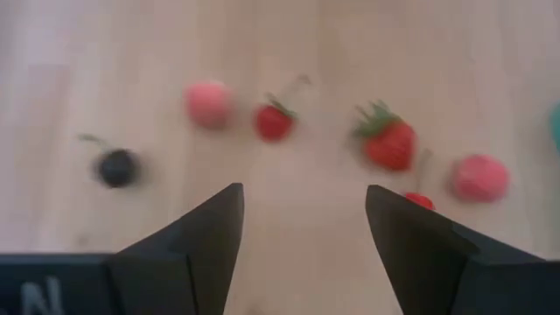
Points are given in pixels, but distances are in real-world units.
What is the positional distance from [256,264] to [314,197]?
2.28 inches

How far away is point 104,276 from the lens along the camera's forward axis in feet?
0.12

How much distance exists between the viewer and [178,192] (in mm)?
193

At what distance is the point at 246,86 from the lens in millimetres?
212

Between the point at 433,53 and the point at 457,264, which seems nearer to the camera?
the point at 457,264

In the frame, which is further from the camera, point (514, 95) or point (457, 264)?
point (514, 95)

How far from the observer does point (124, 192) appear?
193mm

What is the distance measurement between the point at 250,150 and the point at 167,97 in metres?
0.07

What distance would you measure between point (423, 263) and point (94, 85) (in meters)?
0.24

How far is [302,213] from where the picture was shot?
0.626 feet

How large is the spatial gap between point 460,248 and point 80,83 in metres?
0.25

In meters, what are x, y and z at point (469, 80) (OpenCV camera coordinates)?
(0.144, -0.057, 0.213)

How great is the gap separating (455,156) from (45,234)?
0.29 m

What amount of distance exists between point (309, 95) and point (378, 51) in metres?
0.07

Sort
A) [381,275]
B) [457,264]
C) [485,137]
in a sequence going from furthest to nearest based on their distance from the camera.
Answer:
[485,137] > [381,275] > [457,264]

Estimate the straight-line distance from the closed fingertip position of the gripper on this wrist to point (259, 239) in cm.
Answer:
8.8

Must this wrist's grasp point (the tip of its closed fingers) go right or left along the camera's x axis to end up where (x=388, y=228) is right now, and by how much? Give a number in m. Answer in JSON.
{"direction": "right", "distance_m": 0.023}

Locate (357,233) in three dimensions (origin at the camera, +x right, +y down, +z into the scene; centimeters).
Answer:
(5.1, 5.1, 18.8)

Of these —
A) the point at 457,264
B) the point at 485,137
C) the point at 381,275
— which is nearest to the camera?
the point at 457,264

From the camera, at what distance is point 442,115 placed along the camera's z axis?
0.21m

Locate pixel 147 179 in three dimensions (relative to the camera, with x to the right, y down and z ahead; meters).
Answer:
(-0.092, 0.016, 0.196)

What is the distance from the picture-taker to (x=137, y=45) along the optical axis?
0.718 feet

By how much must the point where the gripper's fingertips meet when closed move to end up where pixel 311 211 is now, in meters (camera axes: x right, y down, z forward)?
(0.010, 0.018, 0.082)

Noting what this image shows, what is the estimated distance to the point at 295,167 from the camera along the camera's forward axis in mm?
198

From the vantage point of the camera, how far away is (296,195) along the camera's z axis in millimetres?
194

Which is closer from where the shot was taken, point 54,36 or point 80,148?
point 80,148

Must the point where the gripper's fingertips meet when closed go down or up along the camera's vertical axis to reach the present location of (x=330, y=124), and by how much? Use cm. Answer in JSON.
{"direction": "up", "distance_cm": 4.2}
